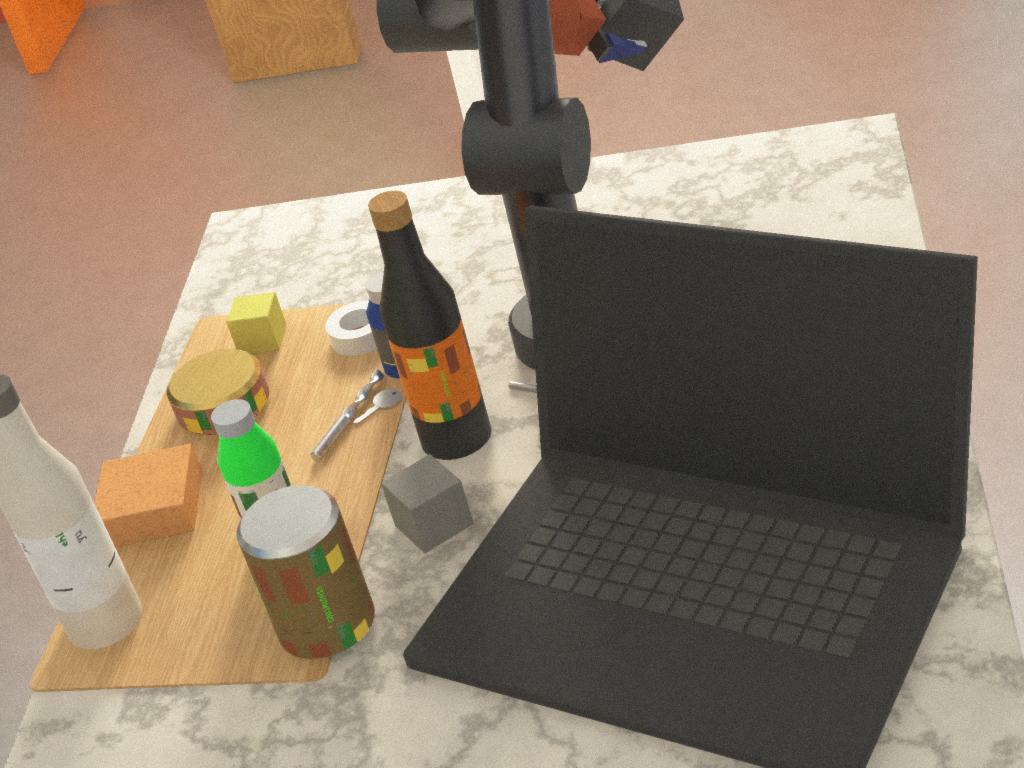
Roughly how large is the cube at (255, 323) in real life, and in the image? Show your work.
True size ≈ 5.2 cm
Endpoints: (252, 295), (260, 352)
Apparent size = √((260 − 252)² + (352 − 295)²) = 58 px
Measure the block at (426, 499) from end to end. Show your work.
True size ≈ 6.3 cm
Endpoints: (407, 468), (449, 538)
Apparent size = √((449 − 407)² + (538 − 468)²) = 82 px
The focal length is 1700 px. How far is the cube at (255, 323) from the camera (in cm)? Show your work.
Distance from the camera = focal length × true size ÷ apparent size = 1700 × 5.2 ÷ 58 = 152.4 cm
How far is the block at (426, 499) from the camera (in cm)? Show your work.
Distance from the camera = focal length × true size ÷ apparent size = 1700 × 6.3 ÷ 82 = 130.6 cm
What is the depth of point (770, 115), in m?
3.517
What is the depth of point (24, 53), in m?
4.421
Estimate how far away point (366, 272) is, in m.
1.631
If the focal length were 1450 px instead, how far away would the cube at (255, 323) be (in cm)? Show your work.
Distance from the camera = focal length × true size ÷ apparent size = 1450 × 5.2 ÷ 58 = 130.0 cm
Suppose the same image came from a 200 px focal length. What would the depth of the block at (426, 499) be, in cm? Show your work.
Distance from the camera = focal length × true size ÷ apparent size = 200 × 6.3 ÷ 82 = 15.4 cm
